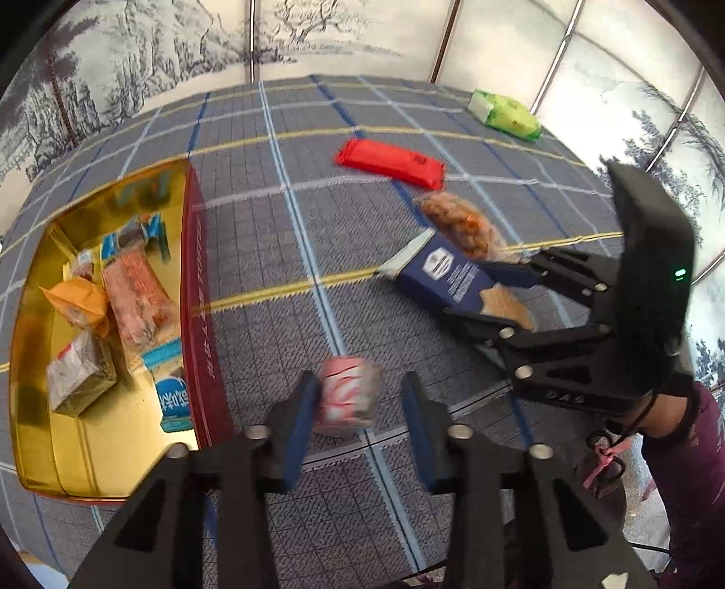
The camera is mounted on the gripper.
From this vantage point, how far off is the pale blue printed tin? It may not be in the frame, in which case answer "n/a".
n/a
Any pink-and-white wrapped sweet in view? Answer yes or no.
yes
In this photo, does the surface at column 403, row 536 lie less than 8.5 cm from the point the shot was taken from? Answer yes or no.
no
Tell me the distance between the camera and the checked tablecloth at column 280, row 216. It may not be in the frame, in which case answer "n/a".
That's 21.4 cm.
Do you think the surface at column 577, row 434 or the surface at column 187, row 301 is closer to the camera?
It's the surface at column 187, row 301.
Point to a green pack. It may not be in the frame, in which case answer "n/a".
column 505, row 113
